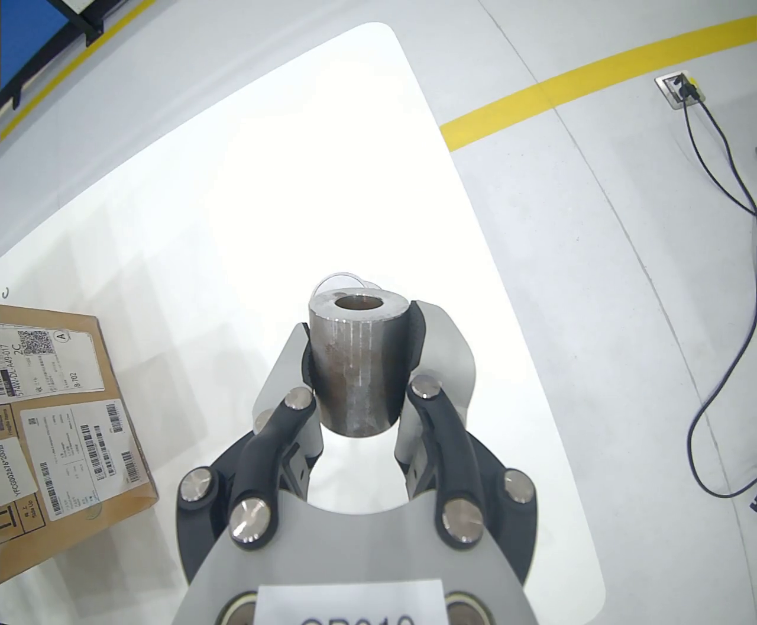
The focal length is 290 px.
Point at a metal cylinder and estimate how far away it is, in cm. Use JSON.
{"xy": [358, 328], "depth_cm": 9.2}
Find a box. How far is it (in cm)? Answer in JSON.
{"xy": [74, 472], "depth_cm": 25.0}
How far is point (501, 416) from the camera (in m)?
0.220
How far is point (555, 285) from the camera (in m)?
0.684
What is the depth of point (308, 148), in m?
0.287
